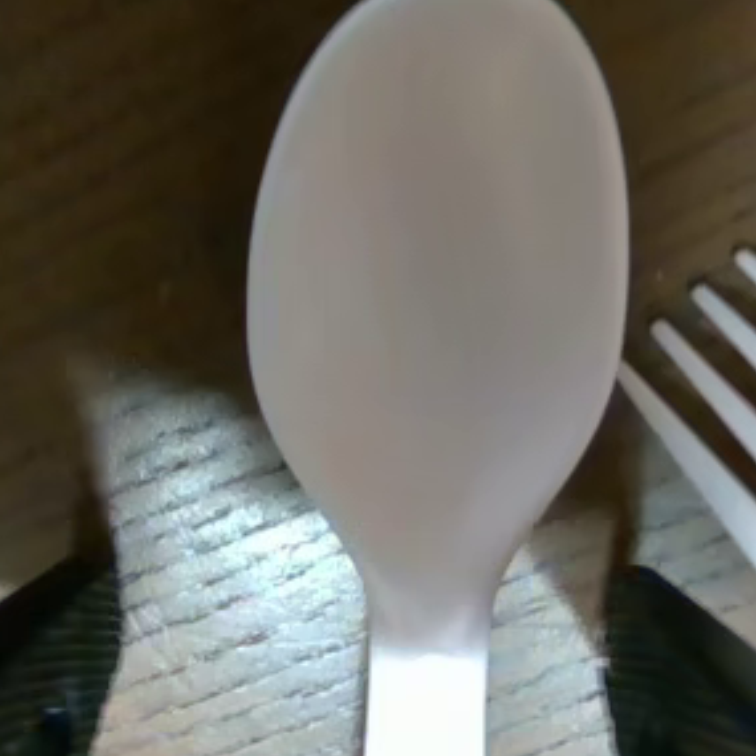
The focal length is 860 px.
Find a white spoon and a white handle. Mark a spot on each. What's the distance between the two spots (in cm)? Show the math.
White spoon: at (436, 287), depth ≈ 7.4 cm
White handle: at (425, 717), depth ≈ 10.1 cm
Offset in the image plane ≈ 5.0 cm
Depth offset = 10.1 - 7.4 = 2.7 cm
Distance = √(offset in the image plane² + depth offset²) = √(5.0² + 2.7²) = 5.7 cm
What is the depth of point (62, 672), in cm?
8.1
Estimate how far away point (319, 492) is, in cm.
8.3
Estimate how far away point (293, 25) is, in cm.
7.2
